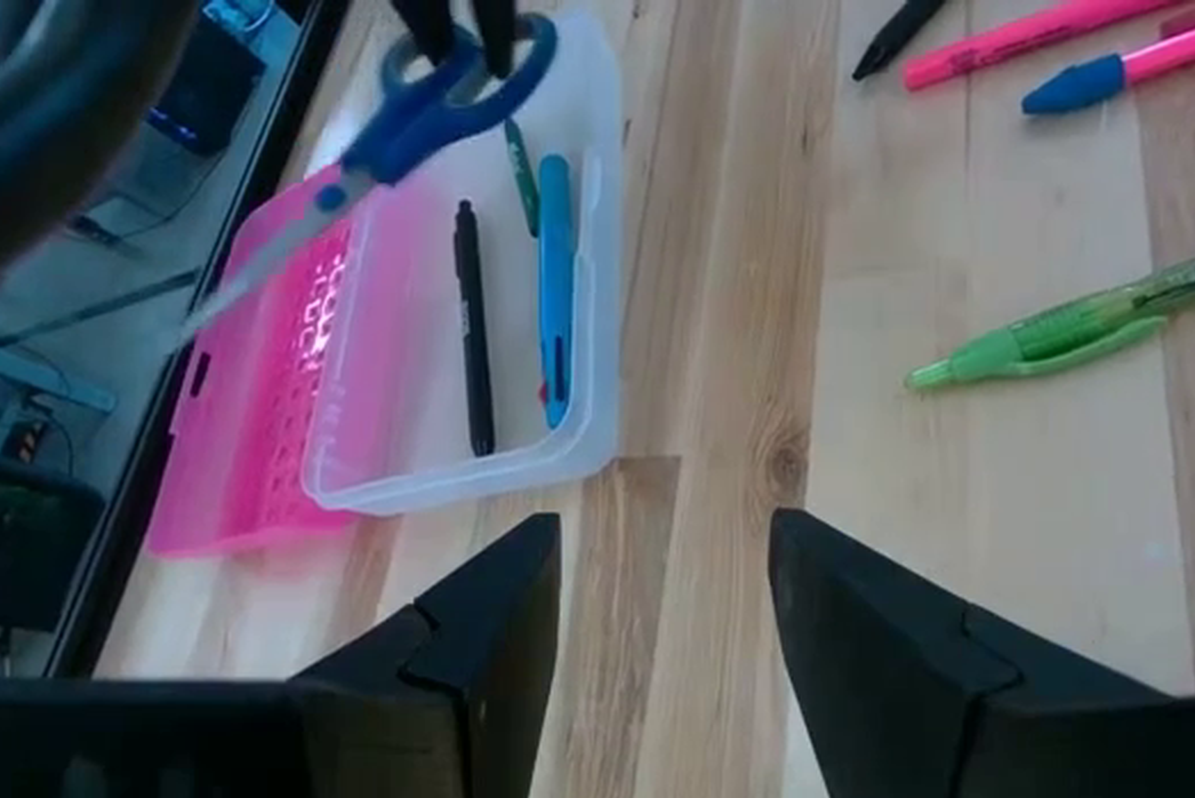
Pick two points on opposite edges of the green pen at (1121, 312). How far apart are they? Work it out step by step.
True size ~ 1.5 cm
Edge pixels: (1113, 288), (1132, 342)
Size in the image = sqrt((1132 - 1113)**2 + (342 - 288)**2) = 57 px
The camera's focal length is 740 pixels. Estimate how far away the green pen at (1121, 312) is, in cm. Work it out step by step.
Distance = focal length * true size / size in the image = 740 * 1.5 / 57 = 19.5 cm
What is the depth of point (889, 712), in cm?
7.0
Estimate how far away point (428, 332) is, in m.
0.345
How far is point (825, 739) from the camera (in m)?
0.086
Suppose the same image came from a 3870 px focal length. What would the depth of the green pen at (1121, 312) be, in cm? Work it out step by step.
Distance = focal length * true size / size in the image = 3870 * 1.5 / 57 = 101.8 cm
